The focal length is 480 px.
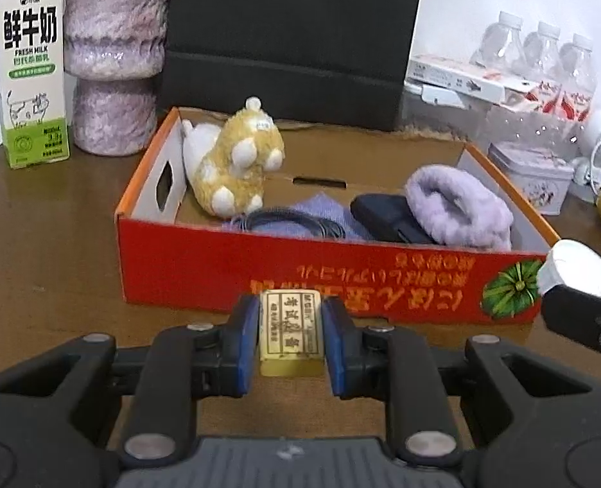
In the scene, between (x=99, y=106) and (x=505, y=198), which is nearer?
(x=505, y=198)

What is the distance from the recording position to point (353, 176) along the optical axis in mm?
525

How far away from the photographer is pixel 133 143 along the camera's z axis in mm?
517

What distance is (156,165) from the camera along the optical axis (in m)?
0.376

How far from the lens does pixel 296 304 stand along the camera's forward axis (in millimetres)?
138

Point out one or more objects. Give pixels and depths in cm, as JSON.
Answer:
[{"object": "small gold bar", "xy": [289, 330], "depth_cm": 13.2}, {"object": "vase", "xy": [115, 43], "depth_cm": 43.2}, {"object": "milk carton", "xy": [29, 59], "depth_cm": 40.5}, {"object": "black paper bag", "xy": [301, 4], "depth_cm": 43.5}, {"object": "red cardboard box", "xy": [314, 277], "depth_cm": 31.4}]

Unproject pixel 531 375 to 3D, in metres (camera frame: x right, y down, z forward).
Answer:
(0.046, 0.027, 0.086)

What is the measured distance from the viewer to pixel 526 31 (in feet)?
1.817

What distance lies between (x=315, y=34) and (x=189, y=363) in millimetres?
434

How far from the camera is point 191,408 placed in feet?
0.238

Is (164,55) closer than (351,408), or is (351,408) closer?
(351,408)

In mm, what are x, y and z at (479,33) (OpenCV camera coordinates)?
(241, -273, 558)

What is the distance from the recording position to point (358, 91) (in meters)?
0.480

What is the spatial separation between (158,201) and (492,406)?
0.335m

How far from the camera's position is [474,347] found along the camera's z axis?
0.319 ft

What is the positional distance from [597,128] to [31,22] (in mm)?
722

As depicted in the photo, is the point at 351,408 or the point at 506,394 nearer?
the point at 506,394

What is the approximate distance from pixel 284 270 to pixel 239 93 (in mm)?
250
